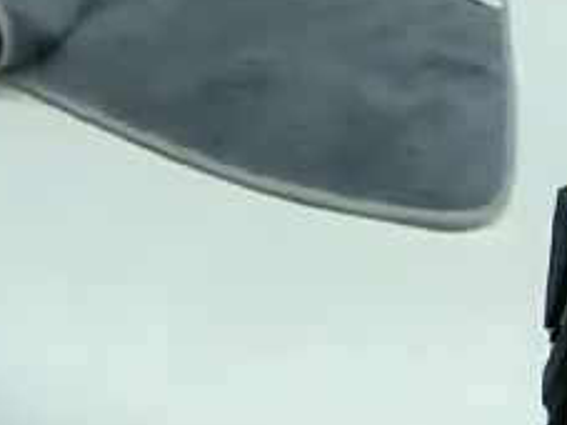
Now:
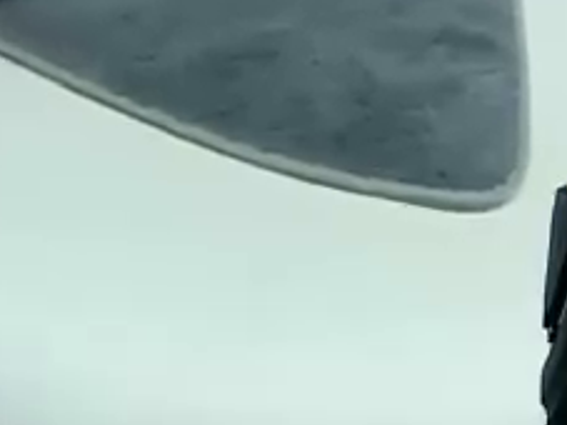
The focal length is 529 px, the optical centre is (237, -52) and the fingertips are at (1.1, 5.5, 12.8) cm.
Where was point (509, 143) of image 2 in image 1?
[494, 165]
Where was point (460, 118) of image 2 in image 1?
[447, 141]
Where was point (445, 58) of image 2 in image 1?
[434, 83]
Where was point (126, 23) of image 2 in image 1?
[122, 50]
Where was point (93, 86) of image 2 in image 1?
[92, 111]
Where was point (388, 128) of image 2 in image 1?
[377, 151]
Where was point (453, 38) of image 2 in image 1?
[441, 63]
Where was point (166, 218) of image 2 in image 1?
[162, 239]
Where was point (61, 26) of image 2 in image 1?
[64, 53]
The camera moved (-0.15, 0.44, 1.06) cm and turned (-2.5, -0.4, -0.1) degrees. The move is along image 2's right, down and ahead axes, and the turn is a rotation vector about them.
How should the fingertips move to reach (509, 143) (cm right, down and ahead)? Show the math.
Same point in image 1: (494, 165)
Lens distortion: noticeable, but triangulation still works here
Without the rotation = (494, 165) rotated by (2.5, 0.4, 0.1) degrees = (494, 140)
Parallax in x = 494 - 509 = -15 px
Pixels from centre = 494 - 237 = 257 px
Depth = (focal length * move right - pixels from centre * move ahead) / parallax = (529 * (-0.15) - 257 * 1.06) / (-15) = (-79.35 - 272.42) / (-15) = -351.77 / (-15) = 23.5 cm
Right of the camera ~ 14.1 cm
Down from the camera ~ 10.0 cm
Offset = (right, down, depth) - fingertips = (14.1, 10.0, 23.5) - (1.1, 5.5, 12.8) = (13.0, 4.5, 10.7) cm
Between the fingers? no
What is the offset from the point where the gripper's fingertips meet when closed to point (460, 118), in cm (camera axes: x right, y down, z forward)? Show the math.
Same point in image 1: (447, 141)
Lens distortion: noticeable, but triangulation still works here
Without the rotation = (447, 141) rotated by (2.5, 0.4, 0.1) degrees = (448, 116)
Parallax in x = 448 - 460 = -12 px
Pixels from centre = 448 - 237 = 211 px
Depth = (focal length * move right - pixels from centre * move ahead) / parallax = (529 * (-0.15) - 211 * 1.06) / (-12) = (-79.35 - 223.66) / (-12) = -303.01 / (-12) = 25.3 cm
Right of the camera ~ 11.8 cm
Down from the camera ~ 9.0 cm
Offset = (right, down, depth) - fingertips = (11.8, 9.0, 25.3) - (1.1, 5.5, 12.8) = (10.7, 3.5, 12.5) cm
Between the fingers? no
